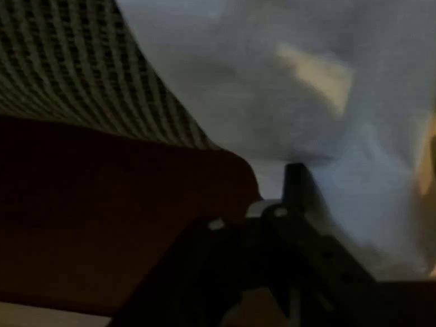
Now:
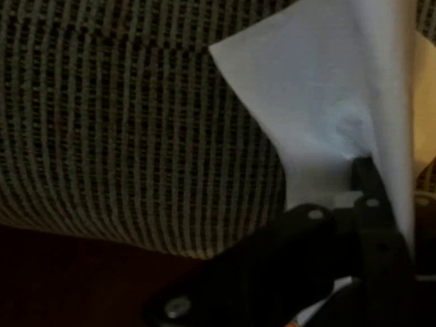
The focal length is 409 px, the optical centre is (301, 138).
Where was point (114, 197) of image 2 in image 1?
[37, 60]
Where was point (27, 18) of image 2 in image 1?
out of view
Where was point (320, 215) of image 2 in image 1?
on the gripper
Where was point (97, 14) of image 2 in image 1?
out of view
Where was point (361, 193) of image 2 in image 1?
on the gripper
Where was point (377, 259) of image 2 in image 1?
on the gripper
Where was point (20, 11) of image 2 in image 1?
out of view
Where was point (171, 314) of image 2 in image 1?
on the gripper
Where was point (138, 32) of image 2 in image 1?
out of view
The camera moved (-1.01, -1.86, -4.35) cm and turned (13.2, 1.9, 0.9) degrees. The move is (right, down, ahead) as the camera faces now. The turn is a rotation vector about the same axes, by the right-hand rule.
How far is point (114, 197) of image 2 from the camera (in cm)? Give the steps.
Match in image 1: (37, 60)
Lens distortion: small
Corrected for the turn = (37, 60) rotated by (-13.2, -1.9, -0.9) degrees = (21, 159)
Disparity in x = 21 - 114 = -93 px
Pixels from centre = 21 - 301 = -280 px
Depth = (focal length * move right - pixels from centre * move ahead) / disparity = (409 * (-1.01) - (-280) * (-4.35)) / (-93) = (-413.09 - 1218) / (-93) = -1631.09 / (-93) = 17.5 cm
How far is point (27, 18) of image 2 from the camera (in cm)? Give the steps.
Match in image 1: out of view, so can't triangulate
Estimated depth: about 15.2 cm
